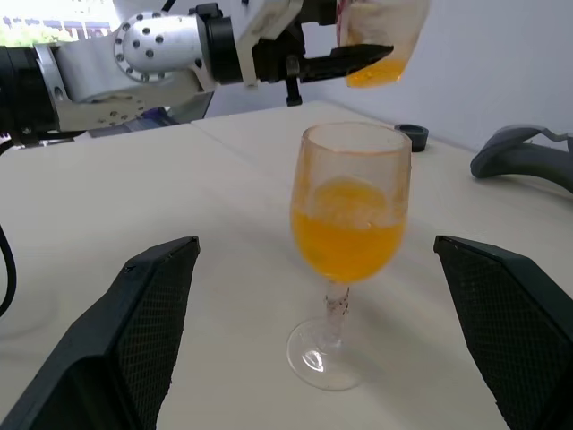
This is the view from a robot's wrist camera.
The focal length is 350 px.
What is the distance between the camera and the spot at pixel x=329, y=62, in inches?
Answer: 9.9 in
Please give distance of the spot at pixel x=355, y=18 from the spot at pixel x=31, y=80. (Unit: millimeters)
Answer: 220 mm
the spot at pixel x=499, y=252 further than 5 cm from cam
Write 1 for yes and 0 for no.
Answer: 1
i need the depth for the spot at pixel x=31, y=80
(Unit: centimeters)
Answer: 22.9 cm
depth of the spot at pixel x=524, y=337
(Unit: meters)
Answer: 0.067 m
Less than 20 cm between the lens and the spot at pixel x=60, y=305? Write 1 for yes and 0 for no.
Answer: 0
